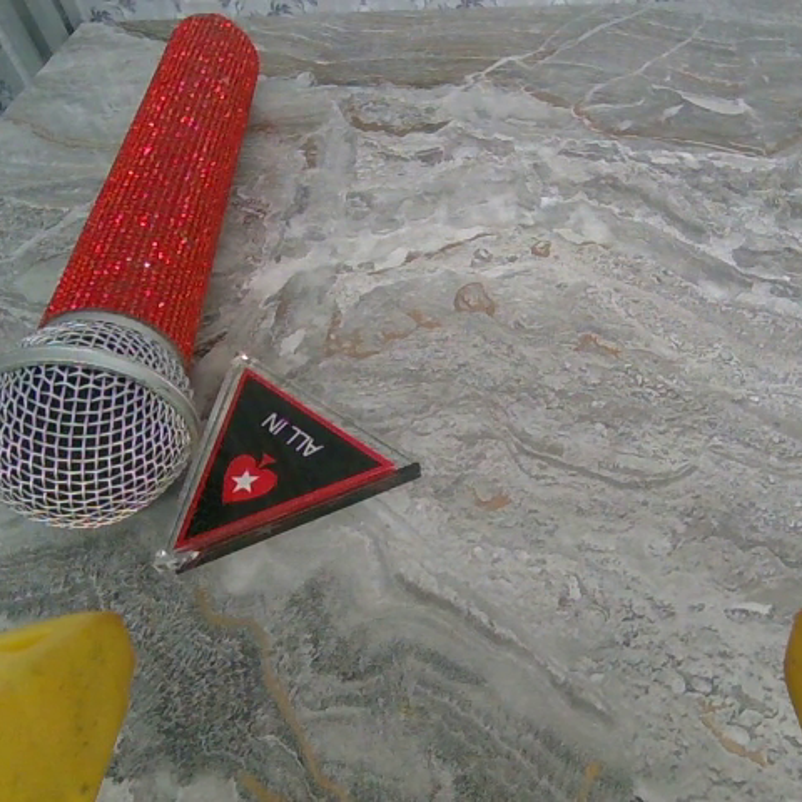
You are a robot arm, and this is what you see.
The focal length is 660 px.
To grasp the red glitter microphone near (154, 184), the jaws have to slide left.
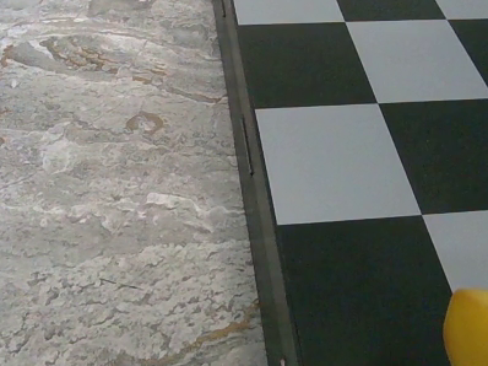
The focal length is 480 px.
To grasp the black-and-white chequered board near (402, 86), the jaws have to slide right.
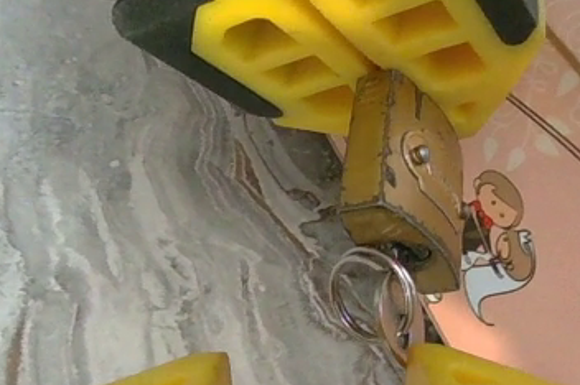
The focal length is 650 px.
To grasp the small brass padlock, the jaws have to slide right.
